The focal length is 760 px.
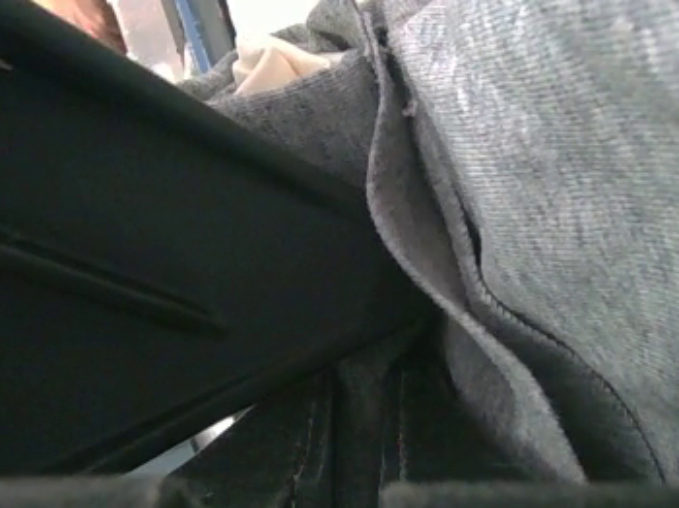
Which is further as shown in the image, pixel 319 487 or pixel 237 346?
pixel 237 346

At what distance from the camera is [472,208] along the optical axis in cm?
9.4

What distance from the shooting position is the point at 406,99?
102 mm

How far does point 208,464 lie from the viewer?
84 millimetres

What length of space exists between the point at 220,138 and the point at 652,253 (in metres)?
0.05

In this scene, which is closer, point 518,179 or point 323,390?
point 518,179

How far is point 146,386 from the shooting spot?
0.310 ft

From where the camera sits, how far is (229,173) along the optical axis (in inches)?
3.87

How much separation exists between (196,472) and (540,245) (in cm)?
4.4

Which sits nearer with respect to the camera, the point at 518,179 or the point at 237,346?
the point at 518,179

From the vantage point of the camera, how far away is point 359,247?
0.11 meters

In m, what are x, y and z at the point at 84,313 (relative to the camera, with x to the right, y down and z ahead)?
(-0.029, 0.007, 0.091)

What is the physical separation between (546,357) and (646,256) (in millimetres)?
23

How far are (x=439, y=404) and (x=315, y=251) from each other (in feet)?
0.09

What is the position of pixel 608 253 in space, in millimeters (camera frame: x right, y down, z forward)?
(26, 0, 71)

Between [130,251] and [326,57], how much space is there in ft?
0.13

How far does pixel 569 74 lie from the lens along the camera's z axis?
0.210 feet

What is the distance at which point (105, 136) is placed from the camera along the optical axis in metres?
0.09

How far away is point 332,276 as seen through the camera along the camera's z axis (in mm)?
107

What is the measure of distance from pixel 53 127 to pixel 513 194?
52mm

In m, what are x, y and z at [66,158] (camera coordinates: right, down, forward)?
(-0.031, -0.011, 0.089)
